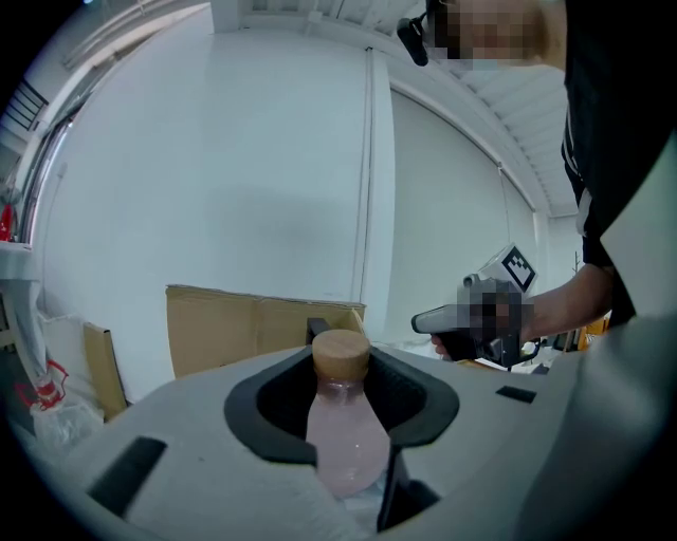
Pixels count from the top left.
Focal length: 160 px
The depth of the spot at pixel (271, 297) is 0.426 metres.
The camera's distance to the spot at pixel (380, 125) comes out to 0.549 metres.
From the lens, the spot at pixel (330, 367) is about 0.089 metres away.
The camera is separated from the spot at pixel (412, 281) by 0.816 metres.
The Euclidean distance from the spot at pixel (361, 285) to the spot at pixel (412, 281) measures 0.441 metres.
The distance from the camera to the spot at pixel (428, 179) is 0.877 metres.
